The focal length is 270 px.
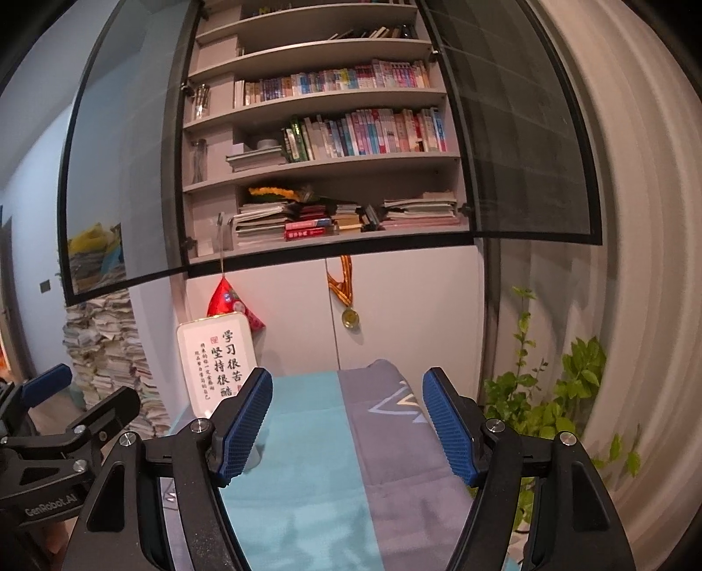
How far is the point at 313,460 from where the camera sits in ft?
1.391

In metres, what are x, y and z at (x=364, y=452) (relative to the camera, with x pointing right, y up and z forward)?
(0.028, -0.276, 0.435)

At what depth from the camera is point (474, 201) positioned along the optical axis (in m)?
0.816

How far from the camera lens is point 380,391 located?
632 millimetres

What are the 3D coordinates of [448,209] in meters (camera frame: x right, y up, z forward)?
(0.376, 0.343, 0.935)

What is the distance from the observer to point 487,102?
587mm

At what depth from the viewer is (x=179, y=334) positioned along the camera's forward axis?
22.48 inches

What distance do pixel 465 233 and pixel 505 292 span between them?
0.848 ft

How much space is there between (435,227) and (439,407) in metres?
0.853

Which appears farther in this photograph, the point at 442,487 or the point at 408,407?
the point at 408,407

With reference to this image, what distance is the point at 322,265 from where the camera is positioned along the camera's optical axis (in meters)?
0.850

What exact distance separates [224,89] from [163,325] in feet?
3.150

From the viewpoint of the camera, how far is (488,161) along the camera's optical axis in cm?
69.4

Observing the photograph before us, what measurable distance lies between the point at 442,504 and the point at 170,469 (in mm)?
388

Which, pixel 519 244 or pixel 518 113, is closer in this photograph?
pixel 518 113

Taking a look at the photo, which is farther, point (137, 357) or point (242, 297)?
point (137, 357)

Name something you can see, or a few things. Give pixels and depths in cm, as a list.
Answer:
- leafy green plant (566, 395): 45.9 cm

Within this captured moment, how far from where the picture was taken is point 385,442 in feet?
1.490
